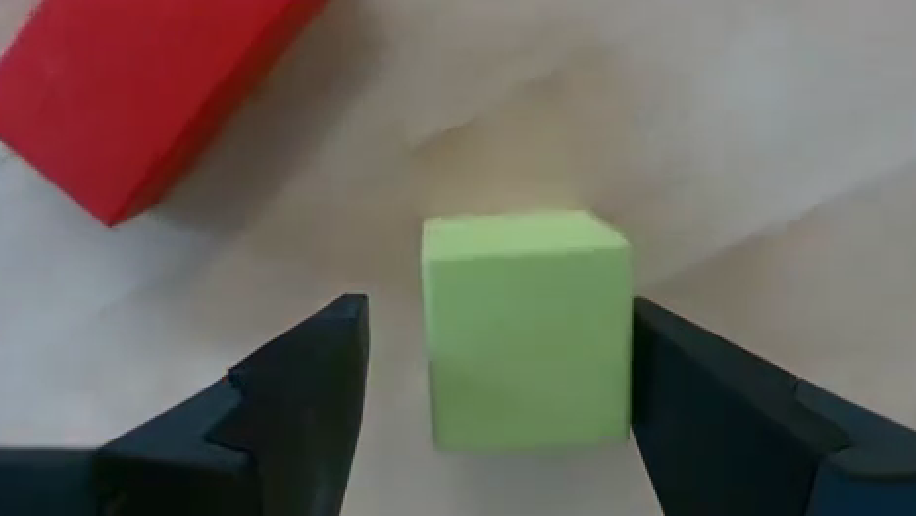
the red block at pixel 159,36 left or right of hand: left
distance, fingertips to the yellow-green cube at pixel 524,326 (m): 0.02
